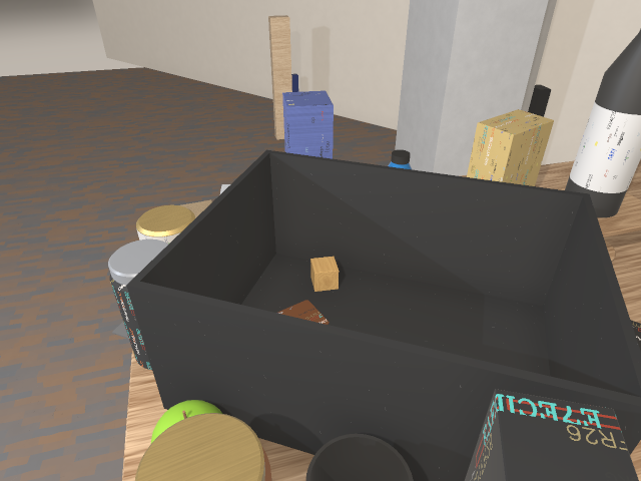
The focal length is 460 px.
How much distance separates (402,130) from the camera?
2532mm

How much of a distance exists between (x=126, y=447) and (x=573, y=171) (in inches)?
26.24

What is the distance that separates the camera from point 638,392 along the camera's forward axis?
30.9 centimetres

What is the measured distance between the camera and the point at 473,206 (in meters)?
0.57

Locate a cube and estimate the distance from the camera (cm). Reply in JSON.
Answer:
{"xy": [325, 274], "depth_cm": 62.7}

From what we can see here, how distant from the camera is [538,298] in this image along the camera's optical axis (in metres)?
0.61

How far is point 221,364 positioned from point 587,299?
0.35 metres

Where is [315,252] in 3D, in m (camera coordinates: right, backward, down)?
(-0.007, -0.690, 0.017)

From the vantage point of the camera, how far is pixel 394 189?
59.4 centimetres

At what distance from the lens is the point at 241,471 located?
0.29m

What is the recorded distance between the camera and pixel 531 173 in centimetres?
76.4

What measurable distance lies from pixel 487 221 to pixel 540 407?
33.2 cm

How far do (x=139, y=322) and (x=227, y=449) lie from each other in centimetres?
16.9

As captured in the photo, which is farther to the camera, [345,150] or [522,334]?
[345,150]

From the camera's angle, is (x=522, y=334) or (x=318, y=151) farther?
(x=318, y=151)

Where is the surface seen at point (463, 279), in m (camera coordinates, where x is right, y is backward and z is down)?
(0.196, -0.635, 0.053)

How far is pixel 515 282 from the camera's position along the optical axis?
24.10 inches

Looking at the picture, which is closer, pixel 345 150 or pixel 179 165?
pixel 179 165
